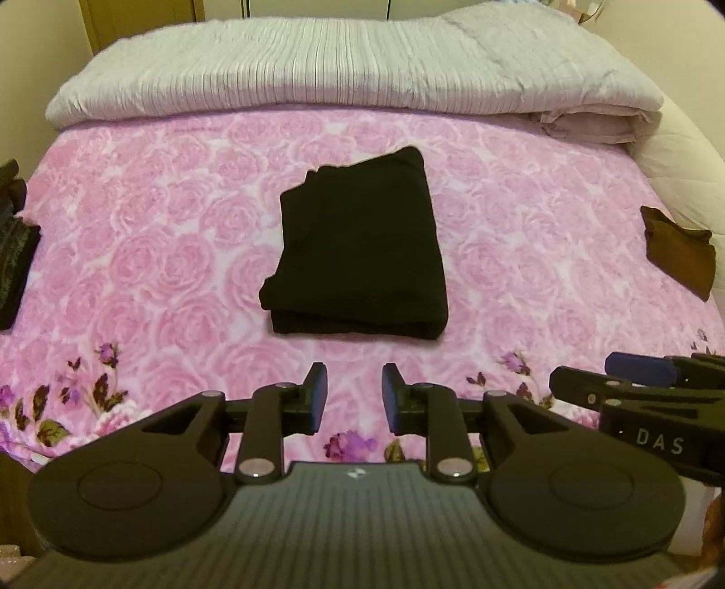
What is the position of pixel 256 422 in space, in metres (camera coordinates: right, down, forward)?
(-0.025, 0.034, 0.078)

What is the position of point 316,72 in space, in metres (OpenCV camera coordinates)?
(-0.098, -0.525, 0.698)

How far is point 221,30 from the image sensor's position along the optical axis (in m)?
0.849

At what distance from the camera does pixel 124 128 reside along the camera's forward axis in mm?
718

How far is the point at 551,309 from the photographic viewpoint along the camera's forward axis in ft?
1.717

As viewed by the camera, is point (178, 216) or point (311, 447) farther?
point (178, 216)

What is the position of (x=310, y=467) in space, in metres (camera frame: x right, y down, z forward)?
(-0.009, 0.036, 0.061)

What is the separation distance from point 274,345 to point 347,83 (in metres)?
0.641

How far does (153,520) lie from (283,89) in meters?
0.865

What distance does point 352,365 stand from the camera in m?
0.453

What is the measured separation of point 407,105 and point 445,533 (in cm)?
89.8

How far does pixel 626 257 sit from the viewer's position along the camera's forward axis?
610 millimetres

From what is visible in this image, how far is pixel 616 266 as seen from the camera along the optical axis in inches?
23.32

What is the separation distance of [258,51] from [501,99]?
0.679 metres

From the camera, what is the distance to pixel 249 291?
50.4cm

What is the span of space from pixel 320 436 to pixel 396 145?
2.031 feet

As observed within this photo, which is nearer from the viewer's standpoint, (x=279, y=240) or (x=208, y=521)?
(x=208, y=521)

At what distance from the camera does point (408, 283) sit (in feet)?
1.544

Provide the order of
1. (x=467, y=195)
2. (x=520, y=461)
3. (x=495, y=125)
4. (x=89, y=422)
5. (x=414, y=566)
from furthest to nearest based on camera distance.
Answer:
(x=495, y=125) > (x=467, y=195) > (x=89, y=422) > (x=520, y=461) > (x=414, y=566)

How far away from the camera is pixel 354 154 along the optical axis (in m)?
0.689

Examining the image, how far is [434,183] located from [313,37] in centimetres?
64.2

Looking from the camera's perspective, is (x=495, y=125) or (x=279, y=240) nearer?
(x=279, y=240)

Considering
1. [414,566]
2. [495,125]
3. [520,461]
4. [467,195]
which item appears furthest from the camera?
[495,125]
